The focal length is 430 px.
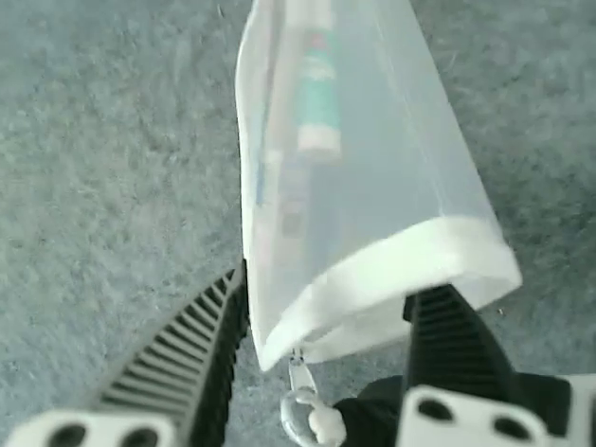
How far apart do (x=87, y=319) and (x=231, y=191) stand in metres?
0.127

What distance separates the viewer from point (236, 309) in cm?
11.1

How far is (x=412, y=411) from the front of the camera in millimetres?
74

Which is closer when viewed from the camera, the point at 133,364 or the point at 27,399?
the point at 133,364

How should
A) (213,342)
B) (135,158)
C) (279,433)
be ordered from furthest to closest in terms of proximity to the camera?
1. (135,158)
2. (279,433)
3. (213,342)

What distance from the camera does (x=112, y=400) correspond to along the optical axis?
0.079 meters

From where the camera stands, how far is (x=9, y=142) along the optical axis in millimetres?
310

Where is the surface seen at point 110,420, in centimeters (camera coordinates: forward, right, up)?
(7.1, -3.1, -3.3)

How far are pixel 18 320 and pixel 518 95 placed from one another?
1.214 feet

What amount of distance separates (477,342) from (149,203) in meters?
0.247

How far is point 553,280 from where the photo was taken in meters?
0.272

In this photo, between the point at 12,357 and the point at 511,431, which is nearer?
the point at 511,431

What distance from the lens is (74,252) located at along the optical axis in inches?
11.46

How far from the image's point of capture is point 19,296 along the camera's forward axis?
0.288m

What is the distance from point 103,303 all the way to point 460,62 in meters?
0.294

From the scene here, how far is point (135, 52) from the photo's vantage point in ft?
1.031

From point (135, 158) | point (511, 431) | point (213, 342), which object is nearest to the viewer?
point (511, 431)

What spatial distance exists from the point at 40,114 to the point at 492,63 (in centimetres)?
32.4

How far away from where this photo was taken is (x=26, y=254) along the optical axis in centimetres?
29.3

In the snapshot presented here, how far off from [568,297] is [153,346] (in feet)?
0.883

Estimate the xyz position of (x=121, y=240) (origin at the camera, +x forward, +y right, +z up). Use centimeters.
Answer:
(29.1, -12.0, -1.1)

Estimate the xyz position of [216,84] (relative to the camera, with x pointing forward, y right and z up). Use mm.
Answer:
(306, -58, 99)

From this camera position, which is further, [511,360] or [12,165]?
[12,165]
